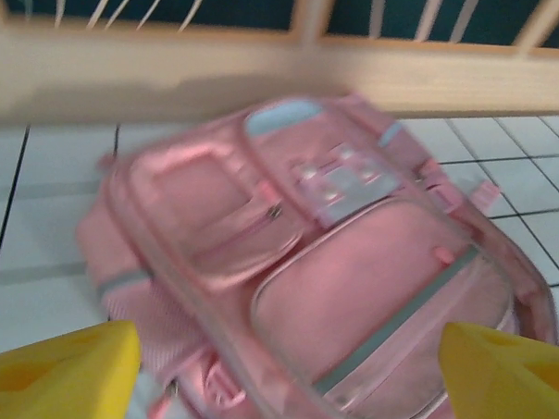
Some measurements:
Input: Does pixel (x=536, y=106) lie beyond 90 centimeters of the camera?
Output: Nope.
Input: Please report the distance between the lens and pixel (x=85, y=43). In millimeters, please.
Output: 405 millimeters or so.
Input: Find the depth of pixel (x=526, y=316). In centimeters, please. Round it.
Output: 32 centimeters, roughly.
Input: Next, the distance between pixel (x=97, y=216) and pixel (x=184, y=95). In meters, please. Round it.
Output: Around 0.22 meters.
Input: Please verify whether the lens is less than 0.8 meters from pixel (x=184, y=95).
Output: Yep.
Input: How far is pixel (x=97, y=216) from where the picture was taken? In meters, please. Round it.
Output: Approximately 0.33 meters.
